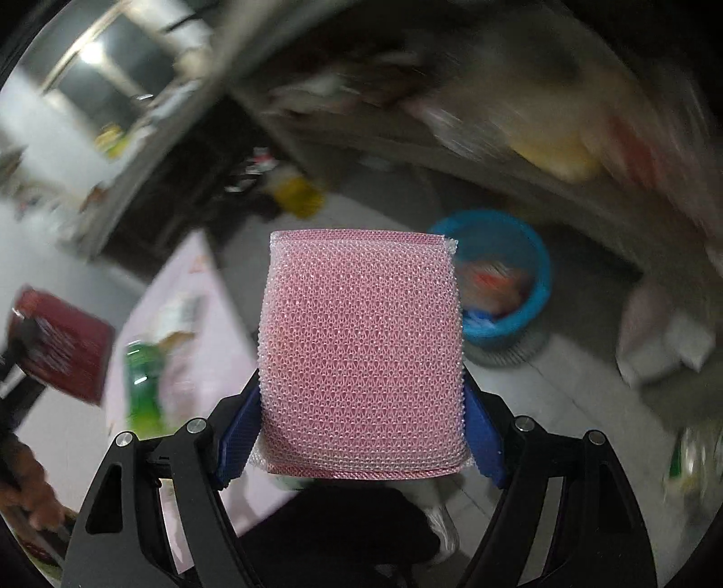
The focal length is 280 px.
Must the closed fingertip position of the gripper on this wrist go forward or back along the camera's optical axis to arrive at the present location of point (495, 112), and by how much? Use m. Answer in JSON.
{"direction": "forward", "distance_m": 0.080}

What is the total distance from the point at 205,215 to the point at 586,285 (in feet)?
5.75

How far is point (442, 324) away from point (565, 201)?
1.053ft

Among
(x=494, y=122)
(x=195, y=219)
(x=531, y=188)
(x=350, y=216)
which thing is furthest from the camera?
(x=195, y=219)

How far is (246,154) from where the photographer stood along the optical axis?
130.2 cm

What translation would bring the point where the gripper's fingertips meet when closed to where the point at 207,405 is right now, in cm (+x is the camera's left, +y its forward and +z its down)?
(16.1, 11.9, 7.6)

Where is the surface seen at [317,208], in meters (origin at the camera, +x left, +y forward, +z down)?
(0.180, 1.173, -0.398)

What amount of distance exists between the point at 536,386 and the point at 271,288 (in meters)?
0.59

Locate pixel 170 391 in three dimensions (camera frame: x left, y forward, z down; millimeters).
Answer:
(232, 272, 114)

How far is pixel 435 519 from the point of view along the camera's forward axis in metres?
0.42

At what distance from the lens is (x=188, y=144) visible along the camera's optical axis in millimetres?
1070

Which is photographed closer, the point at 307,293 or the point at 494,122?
the point at 307,293

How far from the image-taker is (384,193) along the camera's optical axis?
39.53 inches

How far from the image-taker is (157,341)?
32.3 cm

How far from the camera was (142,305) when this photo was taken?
21.99 inches

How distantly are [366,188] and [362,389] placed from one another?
1.09m

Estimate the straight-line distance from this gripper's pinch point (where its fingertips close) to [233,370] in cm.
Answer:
17.8

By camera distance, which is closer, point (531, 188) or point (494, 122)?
point (494, 122)

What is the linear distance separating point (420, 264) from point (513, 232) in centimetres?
44.7

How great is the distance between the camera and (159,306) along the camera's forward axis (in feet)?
1.54

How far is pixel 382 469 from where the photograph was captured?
9.0 cm

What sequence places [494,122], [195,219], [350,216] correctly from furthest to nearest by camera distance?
[195,219]
[350,216]
[494,122]

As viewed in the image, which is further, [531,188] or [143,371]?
[531,188]

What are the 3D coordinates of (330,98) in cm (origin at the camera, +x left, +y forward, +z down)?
(8.0, 64.3, -57.2)

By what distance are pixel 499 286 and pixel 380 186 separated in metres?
0.72

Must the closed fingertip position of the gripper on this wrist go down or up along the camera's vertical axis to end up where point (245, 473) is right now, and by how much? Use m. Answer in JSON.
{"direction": "down", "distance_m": 0.110}

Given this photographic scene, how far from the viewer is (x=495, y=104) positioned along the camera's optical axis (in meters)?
0.21
